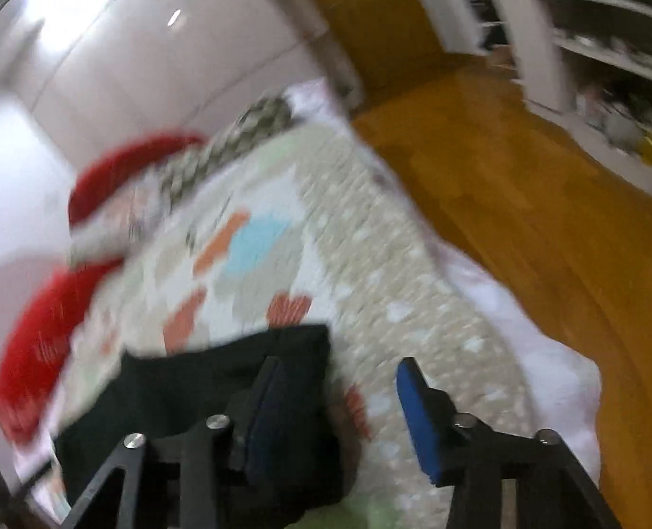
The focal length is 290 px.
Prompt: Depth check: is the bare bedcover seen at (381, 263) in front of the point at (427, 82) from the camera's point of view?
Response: yes

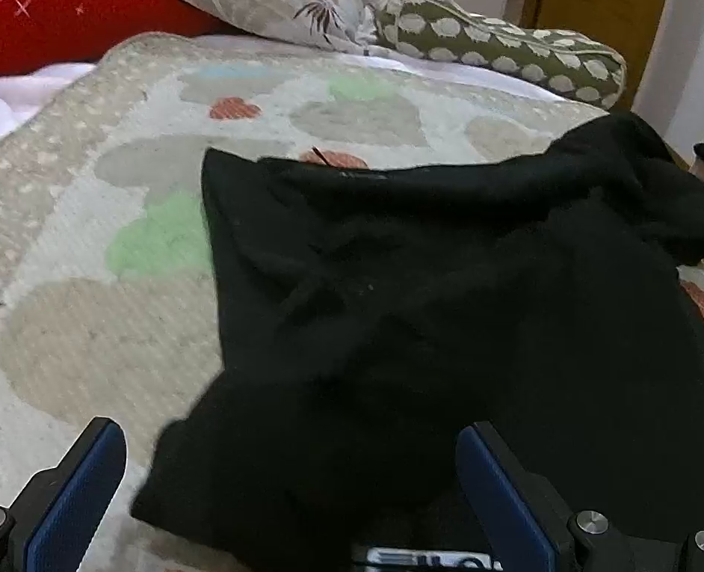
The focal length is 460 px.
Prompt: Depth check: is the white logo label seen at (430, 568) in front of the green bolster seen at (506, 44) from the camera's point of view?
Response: yes

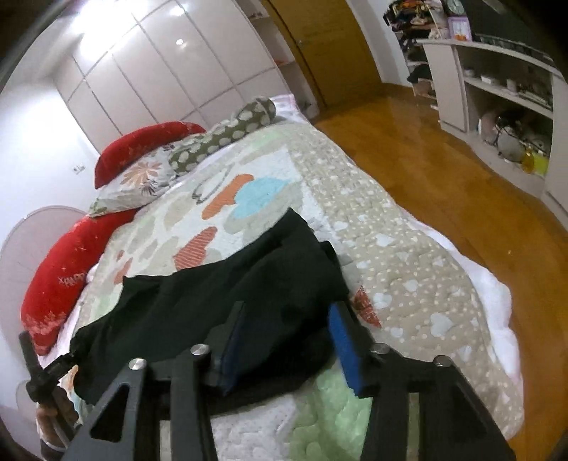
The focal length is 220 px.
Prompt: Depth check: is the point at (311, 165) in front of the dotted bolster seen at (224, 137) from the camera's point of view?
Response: yes

